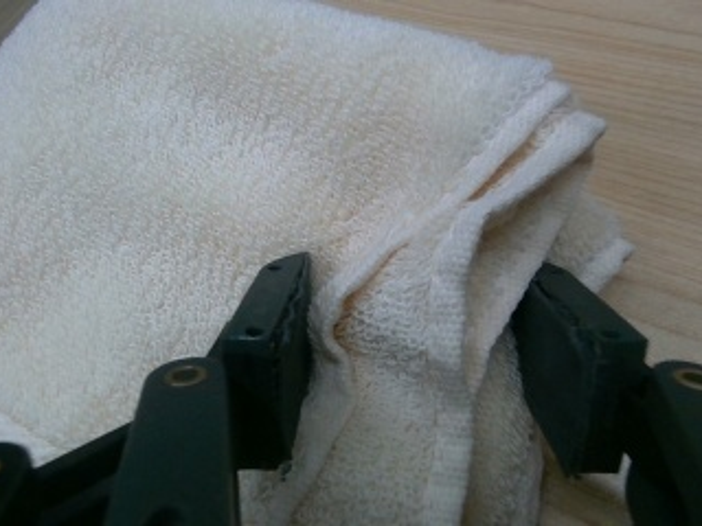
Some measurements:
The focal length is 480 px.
Measured from the camera, point (518, 40) is 0.155 m away.
The depth of point (641, 150) exceeds that of point (277, 167) by 0.039 m.
As for point (619, 86) and point (380, 185), the farther away is point (619, 86).
Of point (255, 150) and point (696, 108), the camera is closer to point (255, 150).
Point (380, 185) and point (255, 150) sit about 0.025 m from each other.
